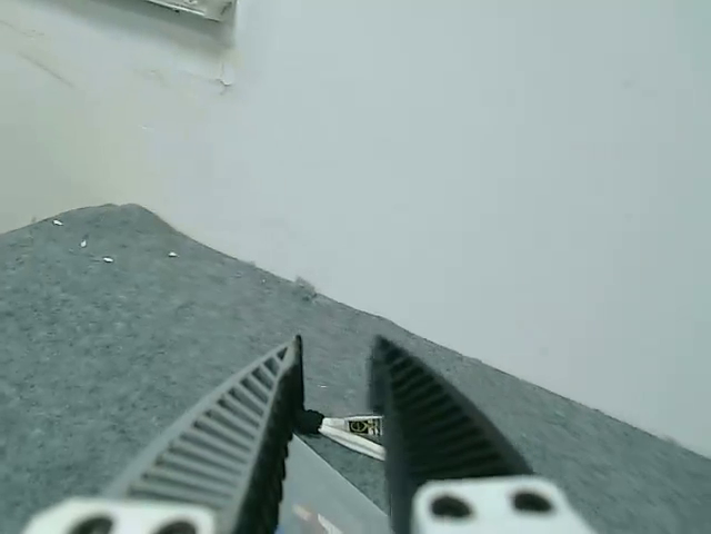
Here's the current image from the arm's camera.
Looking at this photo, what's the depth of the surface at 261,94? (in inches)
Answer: About 23.4in from the camera.
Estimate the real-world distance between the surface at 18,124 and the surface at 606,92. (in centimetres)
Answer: It's about 77.4cm.
